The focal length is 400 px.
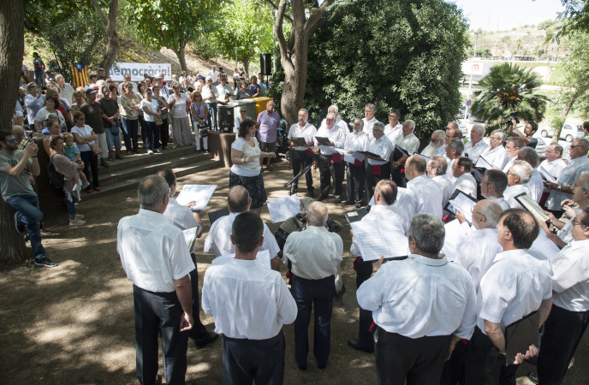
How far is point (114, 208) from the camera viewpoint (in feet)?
26.6

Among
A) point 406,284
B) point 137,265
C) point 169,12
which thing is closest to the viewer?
point 406,284

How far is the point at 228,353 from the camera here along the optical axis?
277cm

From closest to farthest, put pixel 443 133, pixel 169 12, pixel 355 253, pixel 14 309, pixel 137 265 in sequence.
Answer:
pixel 137 265
pixel 355 253
pixel 14 309
pixel 443 133
pixel 169 12

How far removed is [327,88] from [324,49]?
3.79 ft

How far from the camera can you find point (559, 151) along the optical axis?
6352 millimetres

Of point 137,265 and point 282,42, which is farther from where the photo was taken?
point 282,42

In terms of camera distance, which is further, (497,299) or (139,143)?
(139,143)

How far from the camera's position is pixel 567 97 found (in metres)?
23.9

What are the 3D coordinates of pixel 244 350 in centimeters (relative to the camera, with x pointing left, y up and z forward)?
(34, -107, 271)

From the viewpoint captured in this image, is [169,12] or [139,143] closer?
[139,143]

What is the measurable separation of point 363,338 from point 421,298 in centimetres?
183

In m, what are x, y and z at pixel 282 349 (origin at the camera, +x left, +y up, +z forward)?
(0.08, -1.13, 2.88)

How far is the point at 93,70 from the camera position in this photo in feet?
57.7

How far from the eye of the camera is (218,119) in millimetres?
11469

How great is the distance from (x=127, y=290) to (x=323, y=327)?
2.95m

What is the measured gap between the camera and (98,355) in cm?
416

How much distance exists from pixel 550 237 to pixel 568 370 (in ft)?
4.46

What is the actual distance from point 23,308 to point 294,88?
853 centimetres

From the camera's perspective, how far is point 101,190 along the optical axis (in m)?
8.69

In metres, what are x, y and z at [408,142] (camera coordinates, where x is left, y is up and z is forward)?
(-2.23, 0.98, 7.84)

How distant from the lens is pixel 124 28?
2366cm

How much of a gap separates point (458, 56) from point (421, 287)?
1020cm
